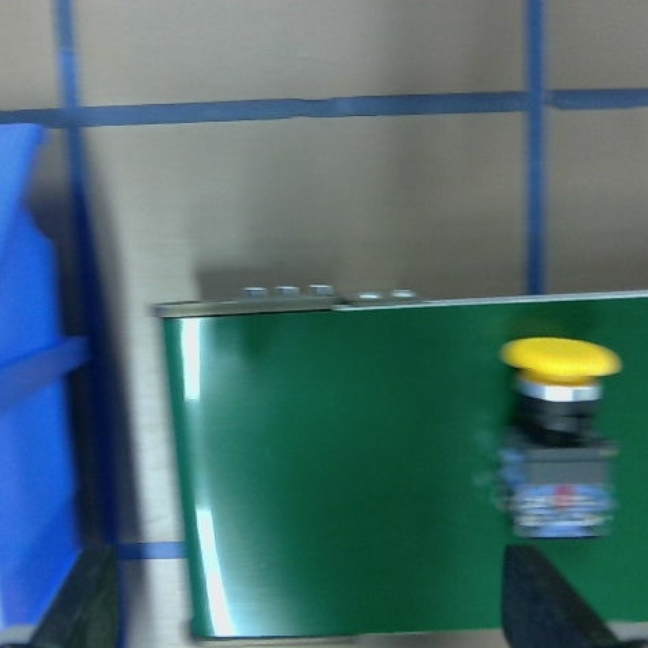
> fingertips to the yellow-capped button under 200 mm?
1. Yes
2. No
1
